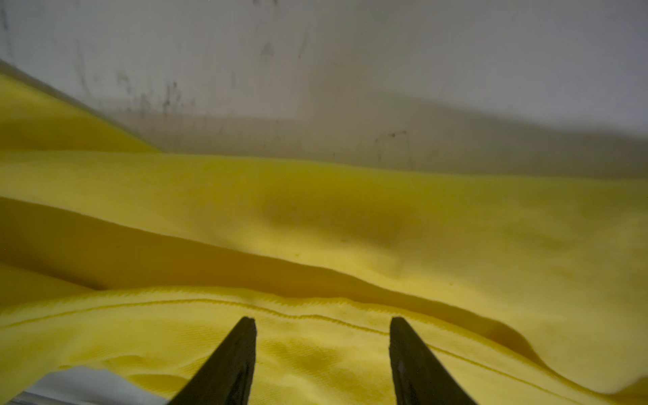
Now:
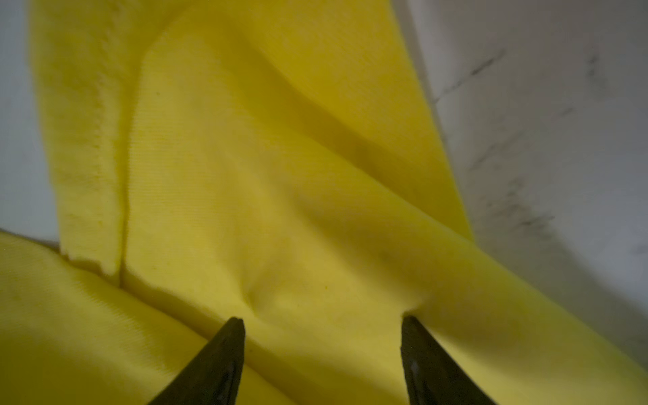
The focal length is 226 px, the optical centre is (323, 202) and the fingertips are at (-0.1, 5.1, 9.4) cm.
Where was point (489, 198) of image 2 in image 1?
[123, 105]
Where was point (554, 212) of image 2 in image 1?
[171, 78]
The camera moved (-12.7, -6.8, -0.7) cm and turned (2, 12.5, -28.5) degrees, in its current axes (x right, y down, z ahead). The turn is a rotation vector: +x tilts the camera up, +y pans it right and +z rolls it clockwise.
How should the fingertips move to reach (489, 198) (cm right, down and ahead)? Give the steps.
In image 1: (123, 105)
Lens distortion: small
With the camera's turn undone = (123, 105) rotated by (-2, -12.5, 28.5) degrees = (115, -19)
Disparity in x = 115 - 489 = -374 px
Pixels from centre = 115 - 323 = -208 px
Depth = (focal length × move right - pixels from centre × move ahead) / disparity = (226 × (-12.7) - (-208) × (-0.7)) / (-374) = (-2870.2 - 145.6) / (-374) = -3015.8 / (-374) = 8.1 cm
Right of the camera = (x - centre x) × depth / focal length = (489 - 323) × 8.1 / 226 = 5.9 cm
Down from the camera = (y - centre y) × depth / focal length = (198 - 202) × 8.1 / 226 = -0.1 cm
From the fingertips = (right, down, depth) - fingertips = (5.9, -0.1, 8.1) - (-0.1, 5.1, 9.4) = (6.0, -5.2, -1.3) cm
Between the fingers? no
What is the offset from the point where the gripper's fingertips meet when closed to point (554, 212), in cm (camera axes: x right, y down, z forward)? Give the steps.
In image 1: (171, 78)
Lens distortion: small
With the camera's turn undone = (171, 78) rotated by (-2, -12.5, 28.5) degrees = (187, -7)
Disparity in x = 187 - 554 = -367 px
Pixels from centre = 187 - 323 = -136 px
Depth = (focal length × move right - pixels from centre × move ahead) / disparity = (226 × (-12.7) - (-136) × (-0.7)) / (-367) = (-2870.2 - 95.2) / (-367) = -2965.4 / (-367) = 8.1 cm
Right of the camera = (x - centre x) × depth / focal length = (554 - 323) × 8.1 / 226 = 8.3 cm
Down from the camera = (y - centre y) × depth / focal length = (212 - 202) × 8.1 / 226 = 0.4 cm
From the fingertips = (right, down, depth) - fingertips = (8.3, 0.4, 8.1) - (-0.1, 5.1, 9.4) = (8.4, -4.7, -1.3) cm
Between the fingers? no
